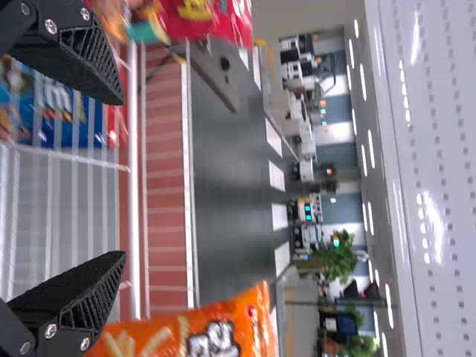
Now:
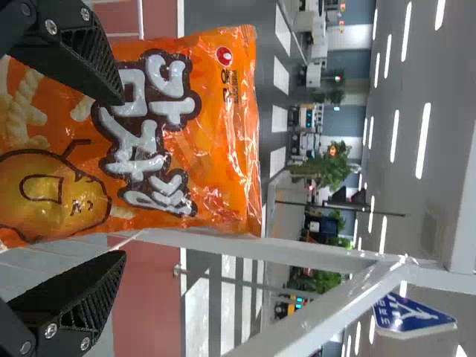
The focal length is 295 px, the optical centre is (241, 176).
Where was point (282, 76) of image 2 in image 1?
[278, 176]
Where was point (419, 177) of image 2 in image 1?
[427, 261]
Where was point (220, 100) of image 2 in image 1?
[251, 341]
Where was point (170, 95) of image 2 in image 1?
[224, 348]
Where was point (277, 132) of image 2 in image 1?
[278, 228]
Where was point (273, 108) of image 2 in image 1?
[272, 207]
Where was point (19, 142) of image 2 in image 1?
out of view
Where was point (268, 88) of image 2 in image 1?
[265, 188]
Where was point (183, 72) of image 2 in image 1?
[230, 331]
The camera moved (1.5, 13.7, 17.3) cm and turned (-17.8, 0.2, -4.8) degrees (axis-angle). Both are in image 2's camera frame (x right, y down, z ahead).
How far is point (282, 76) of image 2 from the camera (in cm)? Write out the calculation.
Same point in image 1: (278, 176)
Lens distortion: small
Corrected for the turn = (278, 176) rotated by (17.8, -0.2, 4.8) degrees = (283, 85)
Disparity in y = 85 − 76 = 9 px, too small to triangulate
Estimated depth ≈ 634.9 cm
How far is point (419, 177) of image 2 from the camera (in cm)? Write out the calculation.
Same point in image 1: (427, 261)
Lens distortion: small
Corrected for the turn = (427, 261) rotated by (17.8, -0.2, 4.8) degrees = (413, 181)
Disparity in x = 413 − 419 = -6 px, too small to triangulate
Estimated depth ≈ 478.8 cm
